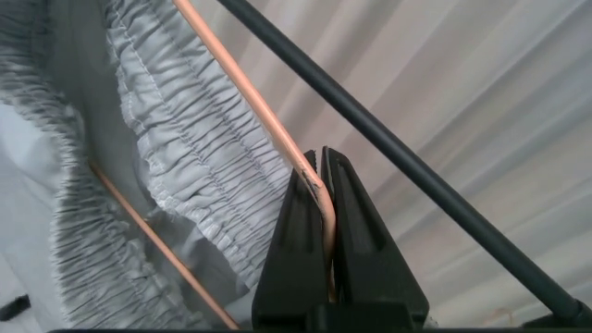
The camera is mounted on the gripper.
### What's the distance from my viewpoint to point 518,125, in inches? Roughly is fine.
31 inches

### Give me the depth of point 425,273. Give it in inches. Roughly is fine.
44 inches

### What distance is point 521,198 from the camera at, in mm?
852 millimeters

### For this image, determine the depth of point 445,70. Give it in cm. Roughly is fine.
86 centimeters

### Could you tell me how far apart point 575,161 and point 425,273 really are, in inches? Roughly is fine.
23 inches

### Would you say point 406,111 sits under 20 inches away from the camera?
no

